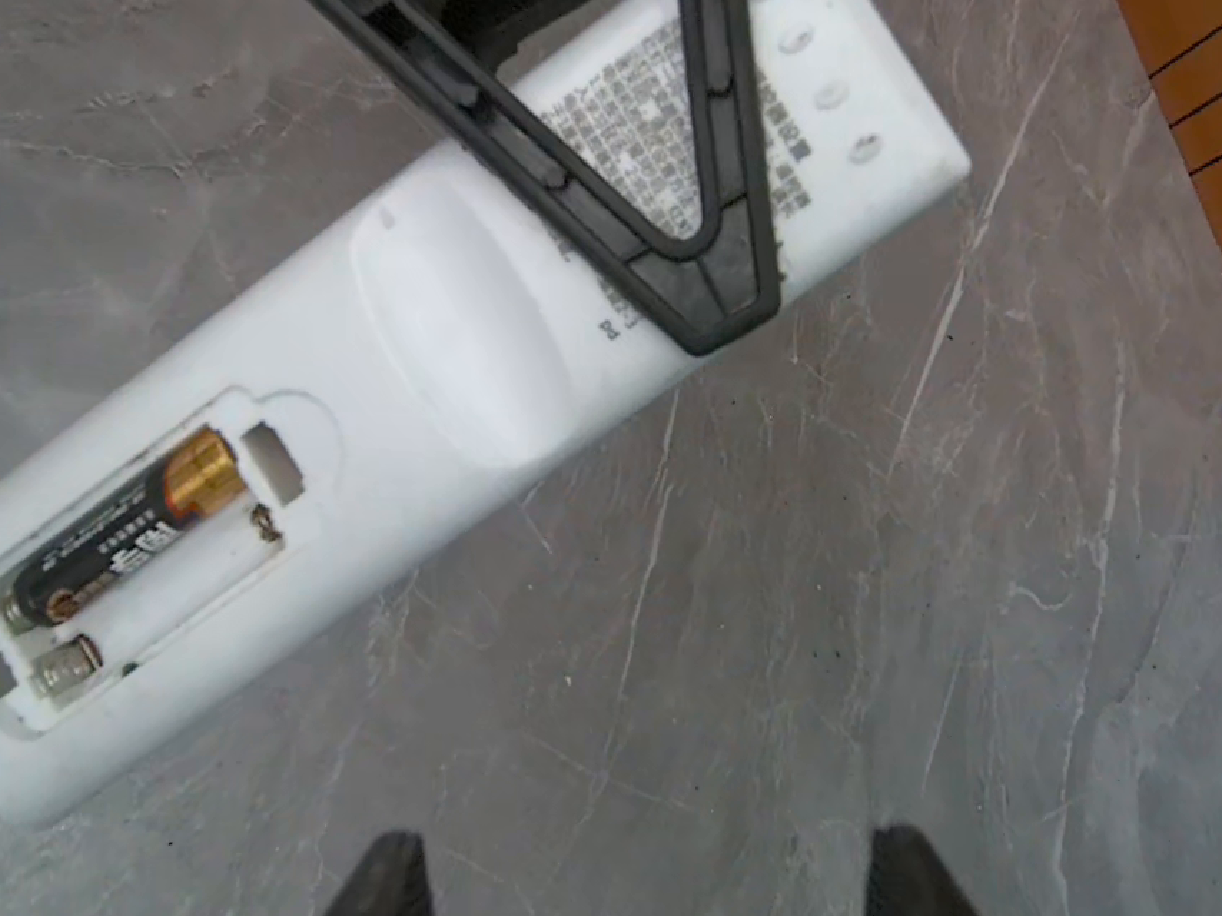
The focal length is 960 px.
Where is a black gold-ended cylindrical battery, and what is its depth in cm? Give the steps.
Location: (189, 483)
Edges: (8, 612), (232, 455)
Span in the image = sqrt((232 - 8)^2 + (612 - 455)^2) = 274 px
Real span: about 4.4 cm
Depth = focal length * real span / span in the image = 960 * 4.4 / 274 = 15.4 cm
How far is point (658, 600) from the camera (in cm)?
39.8
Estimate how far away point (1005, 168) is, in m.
0.575
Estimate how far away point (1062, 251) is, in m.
0.572
